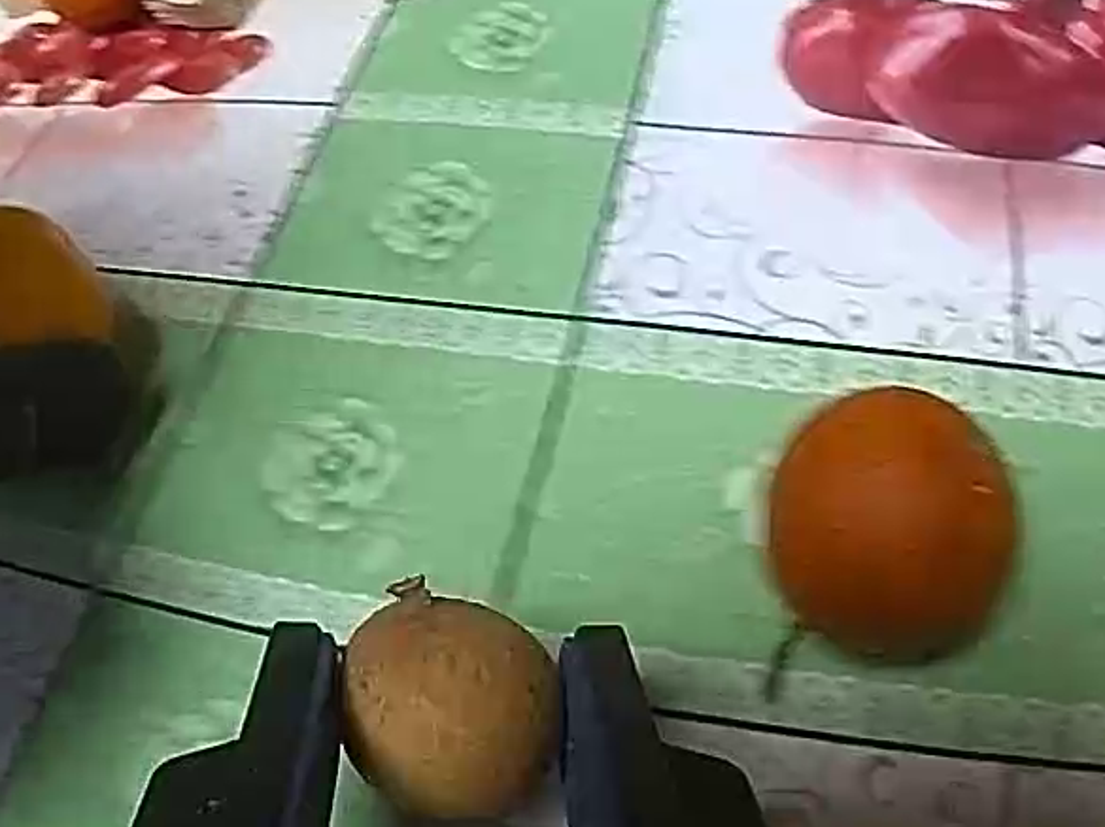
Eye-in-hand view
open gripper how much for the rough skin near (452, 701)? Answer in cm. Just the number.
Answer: 2.1
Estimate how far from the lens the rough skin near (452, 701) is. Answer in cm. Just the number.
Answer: 10.6
